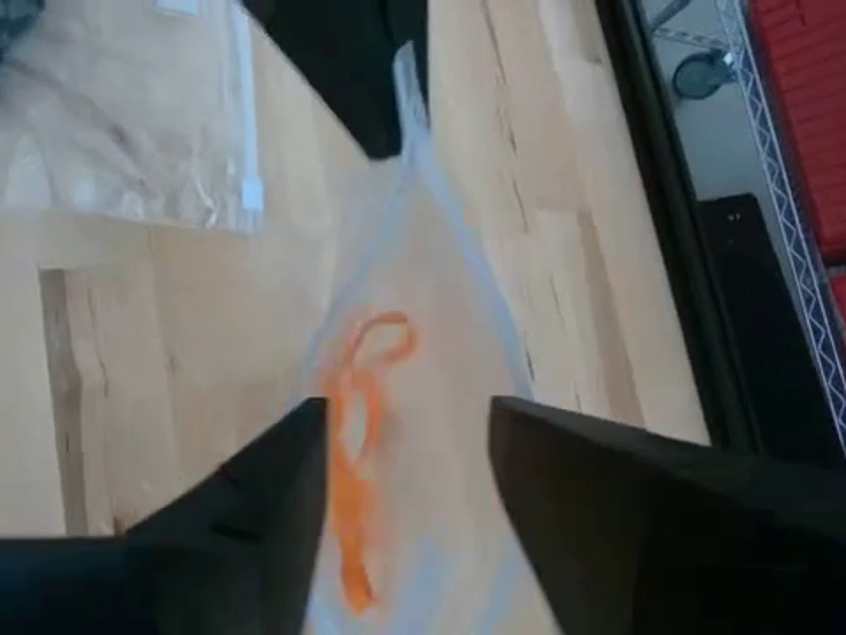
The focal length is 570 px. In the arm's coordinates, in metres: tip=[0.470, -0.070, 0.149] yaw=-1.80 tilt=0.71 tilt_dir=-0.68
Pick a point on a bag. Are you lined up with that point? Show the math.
Bag: pixel (23, 106)
Spot straight below the gripper: (255, 451)
Gap right in the picture ~ -0.107 m
Gap up in the picture ~ 0.137 m
Picture right, in the arm's axes = (cos(yaw), sin(yaw)) = (cos(-1.80), sin(-1.80)) = (-0.227, -0.974)
Picture up, in the arm's axes = (-sin(yaw), cos(yaw)) = (0.974, -0.227)
Move = gap right * picture right + gap up * picture up = -0.107 * (-0.227, -0.974) + 0.137 * (0.974, -0.227) = (0.158, 0.073) m
New position = tip + move = (0.470, -0.070) + (0.158, 0.073) = (0.628, 0.003) m
Distance to move = sqrt(0.158**2 + 0.073**2) = 0.174 m
Lined up (within 0.02 m)? 0.174 >= 0.02, so no
